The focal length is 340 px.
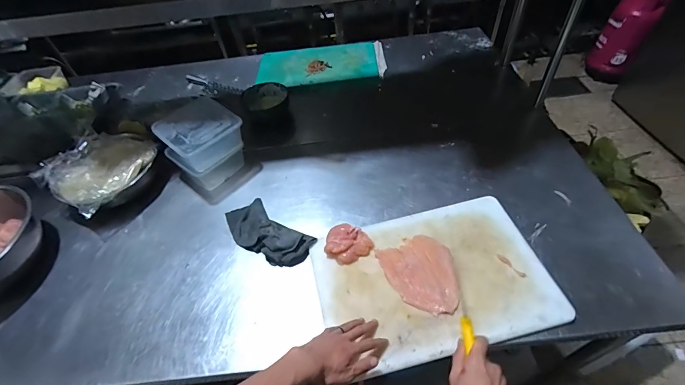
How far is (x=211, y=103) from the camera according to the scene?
2.965 feet

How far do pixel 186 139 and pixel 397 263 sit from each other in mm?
585

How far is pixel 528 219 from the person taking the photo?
2.457 feet

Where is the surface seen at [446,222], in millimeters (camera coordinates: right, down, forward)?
(228, 66, 740)

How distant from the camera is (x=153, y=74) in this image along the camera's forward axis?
138.3cm

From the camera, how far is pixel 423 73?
1.136 m

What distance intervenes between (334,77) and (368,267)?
78.5cm

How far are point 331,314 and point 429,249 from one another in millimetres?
238

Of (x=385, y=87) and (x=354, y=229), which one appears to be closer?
(x=354, y=229)

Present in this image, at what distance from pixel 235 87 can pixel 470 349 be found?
114.4cm

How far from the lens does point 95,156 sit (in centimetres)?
90.7

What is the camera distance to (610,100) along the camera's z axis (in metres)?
2.241

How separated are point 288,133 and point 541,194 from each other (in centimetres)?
72.9

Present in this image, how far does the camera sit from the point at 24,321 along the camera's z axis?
0.705m

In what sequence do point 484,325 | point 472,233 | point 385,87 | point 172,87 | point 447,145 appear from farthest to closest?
point 172,87
point 385,87
point 447,145
point 472,233
point 484,325

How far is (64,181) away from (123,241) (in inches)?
9.12

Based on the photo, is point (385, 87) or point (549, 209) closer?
point (549, 209)

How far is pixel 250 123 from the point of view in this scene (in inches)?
41.02

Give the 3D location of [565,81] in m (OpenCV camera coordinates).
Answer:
(1.537, -0.763, 2.311)

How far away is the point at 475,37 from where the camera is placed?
1309mm

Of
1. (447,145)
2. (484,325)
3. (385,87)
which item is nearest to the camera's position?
(484,325)

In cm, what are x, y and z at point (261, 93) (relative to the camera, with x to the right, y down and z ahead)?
(-27.3, -33.1, 112.6)

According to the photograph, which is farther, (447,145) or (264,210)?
(447,145)
